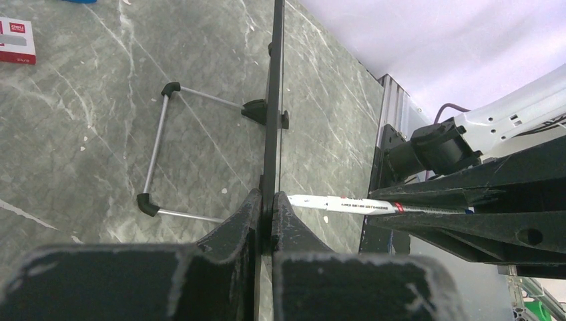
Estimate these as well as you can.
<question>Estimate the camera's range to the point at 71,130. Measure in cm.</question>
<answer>Estimated at 26.5 cm.</answer>
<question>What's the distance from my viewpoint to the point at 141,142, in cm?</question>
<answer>That's 30.0 cm.</answer>
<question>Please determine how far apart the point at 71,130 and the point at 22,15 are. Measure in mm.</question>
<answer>Estimated: 127 mm.</answer>
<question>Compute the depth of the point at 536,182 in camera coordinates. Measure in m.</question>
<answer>Approximately 0.144 m.</answer>
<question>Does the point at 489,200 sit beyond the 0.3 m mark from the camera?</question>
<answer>No.</answer>
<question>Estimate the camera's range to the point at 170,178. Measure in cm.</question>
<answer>Around 30.3 cm.</answer>
